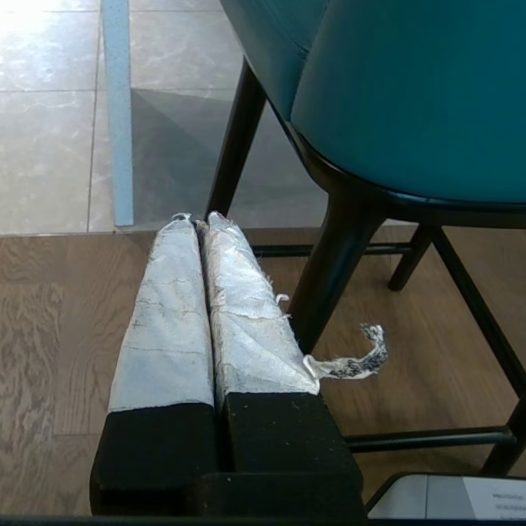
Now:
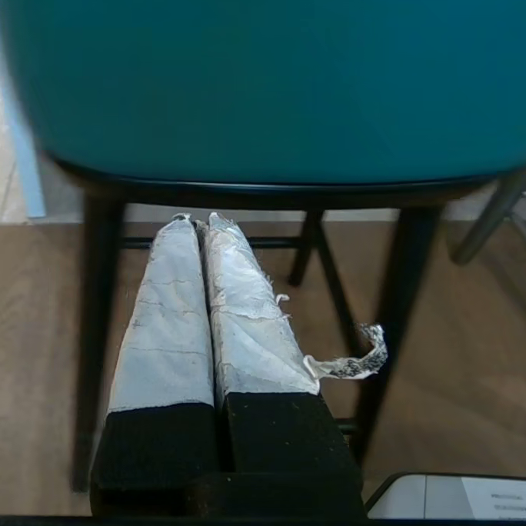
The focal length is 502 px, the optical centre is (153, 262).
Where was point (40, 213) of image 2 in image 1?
[129, 221]
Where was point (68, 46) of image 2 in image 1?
[470, 80]
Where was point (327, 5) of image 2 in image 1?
out of view
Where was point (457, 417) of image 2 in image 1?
out of view
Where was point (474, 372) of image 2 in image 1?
out of view
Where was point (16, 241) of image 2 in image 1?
[108, 250]
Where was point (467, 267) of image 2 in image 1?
out of view
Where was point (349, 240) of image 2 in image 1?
hidden
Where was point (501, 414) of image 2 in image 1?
out of view
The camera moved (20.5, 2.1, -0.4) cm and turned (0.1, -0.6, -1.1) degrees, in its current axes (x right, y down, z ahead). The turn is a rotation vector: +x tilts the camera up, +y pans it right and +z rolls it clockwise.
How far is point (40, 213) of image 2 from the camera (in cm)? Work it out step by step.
Same point in image 1: (129, 221)
Lens distortion: small
Without the rotation = (129, 221) rotated by (-0.1, 0.6, 1.1) degrees = (135, 221)
Disparity in x = 135 - 40 = 95 px
Pixels from centre = 135 - 153 = -18 px
Depth = (focal length × move right - pixels from centre × move ahead) / disparity = (502 × 20.5 - (-18) × (-0.4)) / 95 = (10291 - 7.2) / 95 = 10283.8 / 95 = 108.3 cm
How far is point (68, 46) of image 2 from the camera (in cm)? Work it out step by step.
Same point in image 1: (470, 80)
Lens distortion: too large to triangulate
Depth ≈ 24.9 cm
